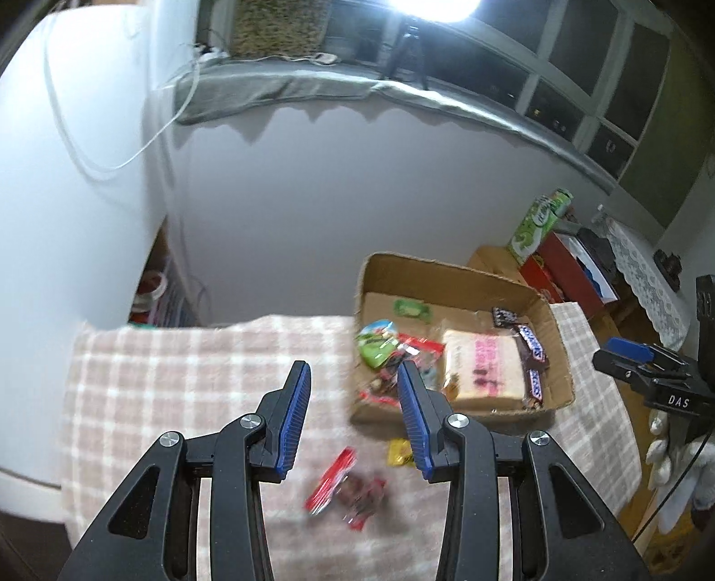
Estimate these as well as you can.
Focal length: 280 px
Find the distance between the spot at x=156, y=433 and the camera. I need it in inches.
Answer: 7.3 inches
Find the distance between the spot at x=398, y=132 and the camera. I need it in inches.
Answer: 21.7 inches
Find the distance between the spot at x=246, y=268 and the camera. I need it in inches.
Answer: 30.3 inches
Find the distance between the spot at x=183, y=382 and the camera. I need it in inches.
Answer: 8.9 inches
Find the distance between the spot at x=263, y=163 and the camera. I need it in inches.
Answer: 21.4 inches
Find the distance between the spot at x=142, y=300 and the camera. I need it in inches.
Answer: 20.6 inches
